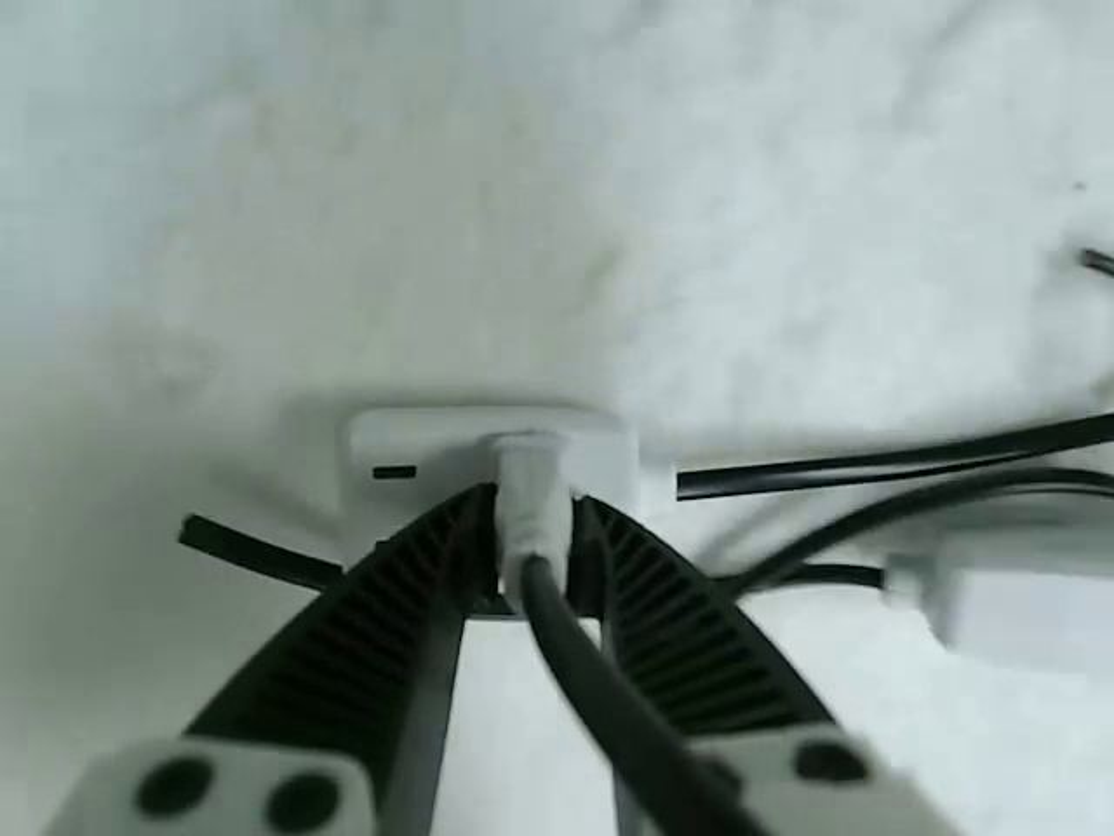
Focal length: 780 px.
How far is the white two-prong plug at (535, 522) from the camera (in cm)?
12.6
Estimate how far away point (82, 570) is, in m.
0.16
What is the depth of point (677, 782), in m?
0.07
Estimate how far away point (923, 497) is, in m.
0.16
